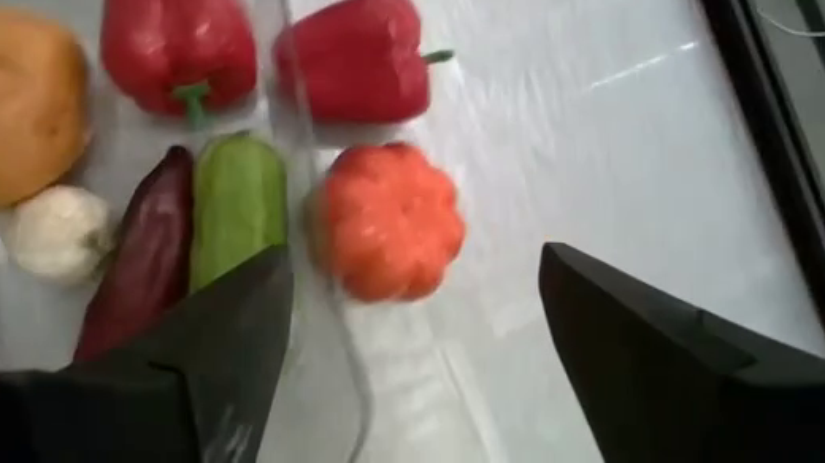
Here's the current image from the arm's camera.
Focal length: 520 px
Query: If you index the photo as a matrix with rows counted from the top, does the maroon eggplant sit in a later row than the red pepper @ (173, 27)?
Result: yes
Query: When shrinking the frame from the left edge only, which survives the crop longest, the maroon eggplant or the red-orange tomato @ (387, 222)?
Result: the red-orange tomato
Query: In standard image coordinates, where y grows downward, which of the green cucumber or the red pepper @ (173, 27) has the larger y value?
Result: the green cucumber
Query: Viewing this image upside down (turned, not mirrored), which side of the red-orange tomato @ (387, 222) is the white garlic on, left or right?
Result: right
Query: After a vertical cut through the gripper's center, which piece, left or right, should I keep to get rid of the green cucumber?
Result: right
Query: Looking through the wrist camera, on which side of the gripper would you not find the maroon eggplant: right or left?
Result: right
